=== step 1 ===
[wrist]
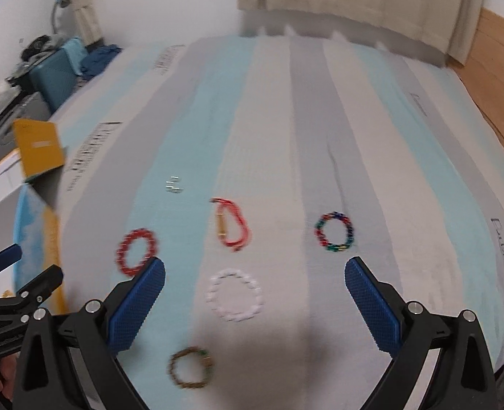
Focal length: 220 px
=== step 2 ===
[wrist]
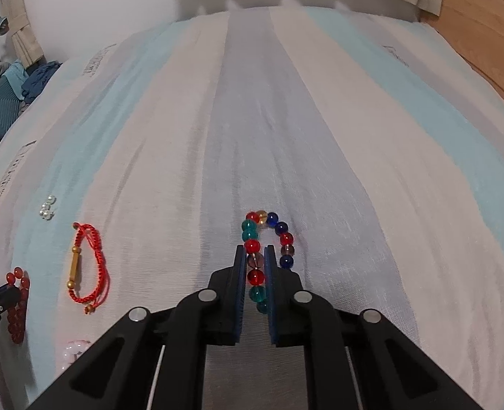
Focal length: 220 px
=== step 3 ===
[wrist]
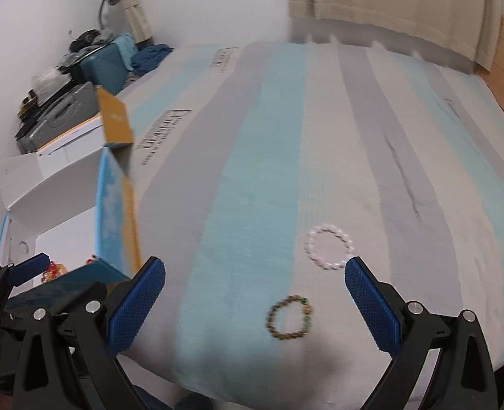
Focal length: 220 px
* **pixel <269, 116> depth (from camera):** 54.4 centimeters.
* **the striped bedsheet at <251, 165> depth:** 43.1 centimeters.
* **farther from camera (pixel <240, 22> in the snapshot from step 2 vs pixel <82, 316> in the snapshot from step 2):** Pixel <240, 22> in the snapshot from step 2.
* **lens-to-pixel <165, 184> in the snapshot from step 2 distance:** 20.1 centimeters.
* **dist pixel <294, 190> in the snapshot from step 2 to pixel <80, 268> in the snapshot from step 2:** 20.7 centimeters.
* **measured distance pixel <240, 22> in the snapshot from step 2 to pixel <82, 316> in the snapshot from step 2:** 81.6 centimeters.
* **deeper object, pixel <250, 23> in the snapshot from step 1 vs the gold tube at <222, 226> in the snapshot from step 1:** Pixel <250, 23> in the snapshot from step 1.
